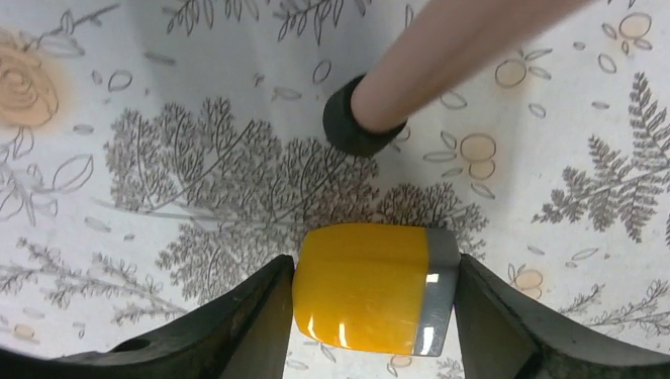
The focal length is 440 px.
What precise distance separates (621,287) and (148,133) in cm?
17.7

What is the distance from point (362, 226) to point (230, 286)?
6.2 cm

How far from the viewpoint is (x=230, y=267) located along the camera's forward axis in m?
0.17

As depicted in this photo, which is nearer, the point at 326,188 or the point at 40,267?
the point at 326,188

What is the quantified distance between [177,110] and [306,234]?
56 millimetres

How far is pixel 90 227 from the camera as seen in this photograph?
164 mm

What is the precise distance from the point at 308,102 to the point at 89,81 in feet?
0.21

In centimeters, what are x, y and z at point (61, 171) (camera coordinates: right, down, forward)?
(-9.0, -0.6, 15.4)

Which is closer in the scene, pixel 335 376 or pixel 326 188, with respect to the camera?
pixel 326 188

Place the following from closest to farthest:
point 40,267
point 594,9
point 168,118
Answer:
1. point 594,9
2. point 168,118
3. point 40,267

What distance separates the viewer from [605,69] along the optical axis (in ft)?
0.39

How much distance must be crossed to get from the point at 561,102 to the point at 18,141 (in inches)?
6.67

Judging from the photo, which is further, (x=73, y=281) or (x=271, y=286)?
(x=73, y=281)

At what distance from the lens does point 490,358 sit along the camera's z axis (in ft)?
0.31

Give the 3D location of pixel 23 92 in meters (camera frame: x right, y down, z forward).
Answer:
(-0.092, -0.029, 0.140)

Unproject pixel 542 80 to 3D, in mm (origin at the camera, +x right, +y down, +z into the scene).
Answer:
(59, -31, 121)

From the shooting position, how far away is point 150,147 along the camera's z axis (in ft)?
0.48

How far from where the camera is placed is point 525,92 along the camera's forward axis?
0.405 feet

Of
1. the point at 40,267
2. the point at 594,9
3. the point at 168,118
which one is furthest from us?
the point at 40,267

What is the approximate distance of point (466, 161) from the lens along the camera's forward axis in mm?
136

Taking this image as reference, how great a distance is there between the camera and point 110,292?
180 millimetres

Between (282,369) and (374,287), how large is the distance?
0.04 meters

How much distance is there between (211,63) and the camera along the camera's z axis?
13.0cm
